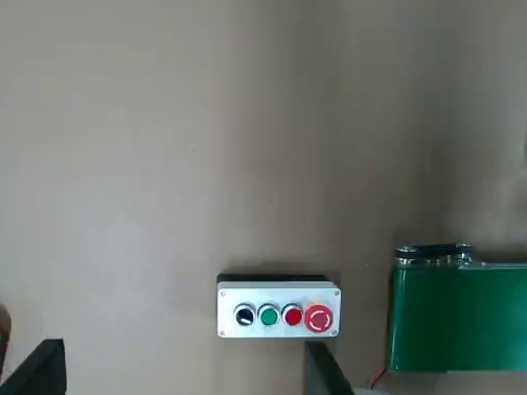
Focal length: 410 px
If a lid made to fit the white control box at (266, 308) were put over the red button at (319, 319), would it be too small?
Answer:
No
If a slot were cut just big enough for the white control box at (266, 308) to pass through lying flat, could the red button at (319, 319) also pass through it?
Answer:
Yes
